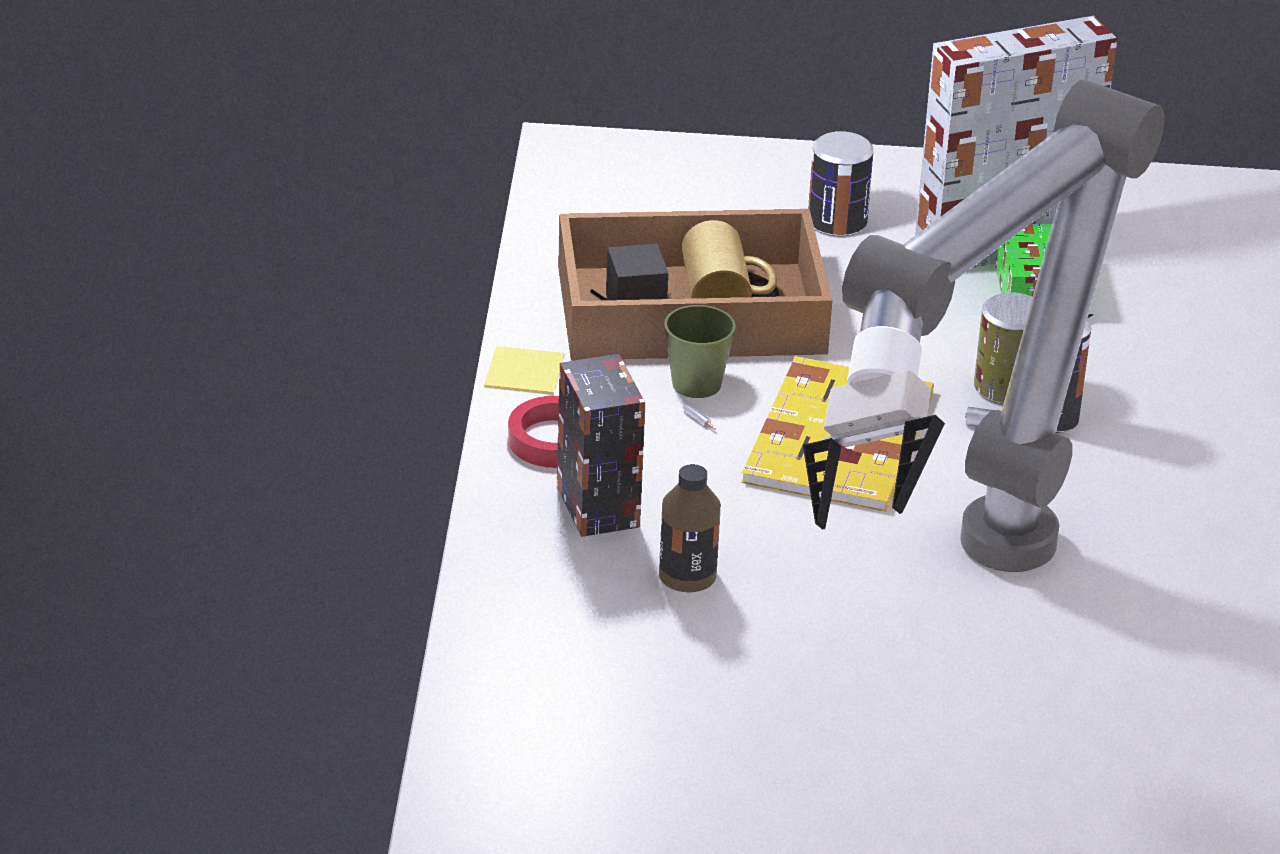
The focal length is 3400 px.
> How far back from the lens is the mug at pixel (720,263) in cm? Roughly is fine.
about 395cm
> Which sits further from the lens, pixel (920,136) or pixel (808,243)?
pixel (920,136)
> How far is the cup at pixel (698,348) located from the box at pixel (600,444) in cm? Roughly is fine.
about 28cm
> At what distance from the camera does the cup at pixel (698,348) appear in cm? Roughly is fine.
about 381cm
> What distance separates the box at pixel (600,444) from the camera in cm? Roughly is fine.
about 358cm
